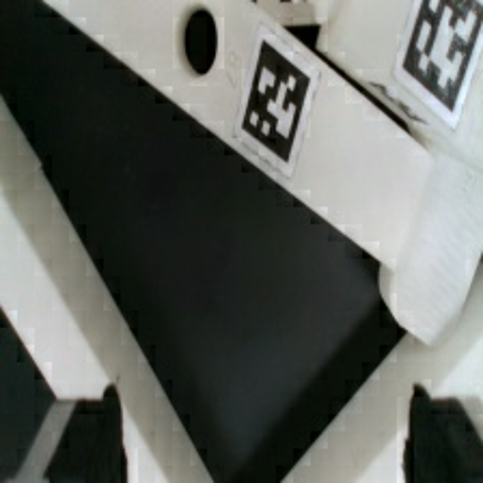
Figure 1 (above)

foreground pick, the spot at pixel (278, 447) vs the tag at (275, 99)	The tag at (275, 99)
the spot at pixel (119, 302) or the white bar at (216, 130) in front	The white bar at (216, 130)
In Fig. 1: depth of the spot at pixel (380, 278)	16.5 cm
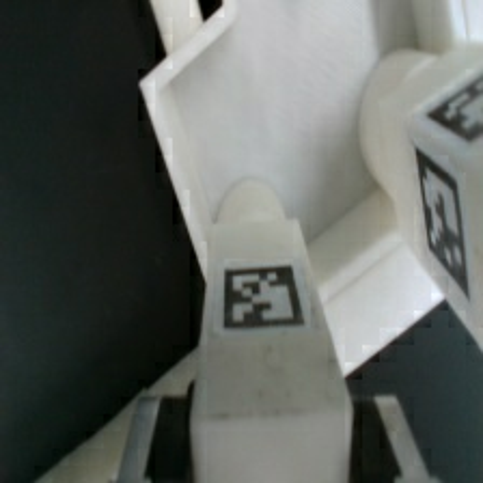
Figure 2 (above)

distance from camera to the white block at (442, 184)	8.9 cm
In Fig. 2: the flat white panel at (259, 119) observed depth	14.4 cm
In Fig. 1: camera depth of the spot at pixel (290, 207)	16.7 cm
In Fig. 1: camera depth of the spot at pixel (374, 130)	13.3 cm
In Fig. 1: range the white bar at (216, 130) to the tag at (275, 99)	2.3 cm
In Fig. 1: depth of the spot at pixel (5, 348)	17.1 cm
